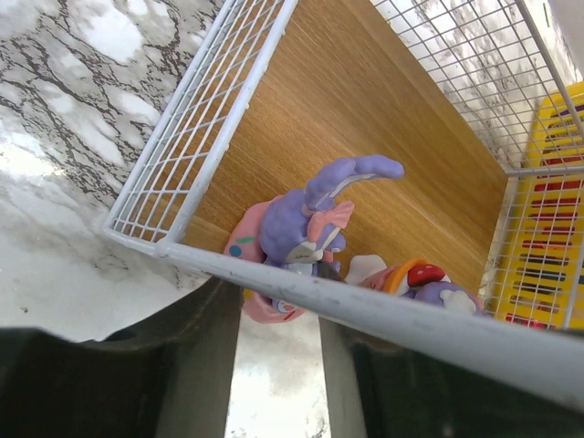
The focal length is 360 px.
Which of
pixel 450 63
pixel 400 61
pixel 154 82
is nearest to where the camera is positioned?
pixel 154 82

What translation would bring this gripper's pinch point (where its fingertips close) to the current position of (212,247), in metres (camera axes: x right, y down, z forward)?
(-0.032, -0.007, 0.020)

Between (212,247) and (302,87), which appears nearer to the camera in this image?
(212,247)

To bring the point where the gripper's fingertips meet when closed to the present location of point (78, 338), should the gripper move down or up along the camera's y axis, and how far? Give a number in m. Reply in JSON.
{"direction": "down", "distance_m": 0.030}

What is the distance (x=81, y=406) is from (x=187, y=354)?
3.0 centimetres

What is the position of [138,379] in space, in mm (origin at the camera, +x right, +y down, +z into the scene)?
(-22, 22, 50)

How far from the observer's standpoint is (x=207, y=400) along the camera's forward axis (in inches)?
3.45

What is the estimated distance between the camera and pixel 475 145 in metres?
0.31

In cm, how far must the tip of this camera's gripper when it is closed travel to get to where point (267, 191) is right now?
5.2

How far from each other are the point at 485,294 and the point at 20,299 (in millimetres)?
370

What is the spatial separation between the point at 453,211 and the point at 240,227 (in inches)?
7.97

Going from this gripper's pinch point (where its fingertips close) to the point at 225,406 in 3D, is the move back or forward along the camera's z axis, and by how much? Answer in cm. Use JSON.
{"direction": "back", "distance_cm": 3.9}

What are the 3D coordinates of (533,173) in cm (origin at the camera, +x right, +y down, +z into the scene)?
(22.6, -4.7, 33.4)

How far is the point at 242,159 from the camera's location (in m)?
0.18

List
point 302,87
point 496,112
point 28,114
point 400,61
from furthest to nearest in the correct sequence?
point 496,112 > point 400,61 > point 302,87 > point 28,114

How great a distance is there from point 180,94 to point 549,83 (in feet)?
1.49

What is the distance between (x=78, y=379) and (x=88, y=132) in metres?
0.13

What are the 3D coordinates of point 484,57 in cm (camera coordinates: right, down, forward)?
(17.8, -15.5, 33.2)

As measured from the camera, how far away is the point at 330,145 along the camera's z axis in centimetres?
21.0

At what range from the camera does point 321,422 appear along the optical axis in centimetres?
23.4

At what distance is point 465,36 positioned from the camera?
311 mm

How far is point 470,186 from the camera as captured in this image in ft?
1.00

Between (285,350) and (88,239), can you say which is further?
(285,350)

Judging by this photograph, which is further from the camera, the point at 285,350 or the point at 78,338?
the point at 285,350

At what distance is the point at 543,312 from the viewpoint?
314 mm

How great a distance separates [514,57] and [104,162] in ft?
1.33

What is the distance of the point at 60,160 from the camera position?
143mm
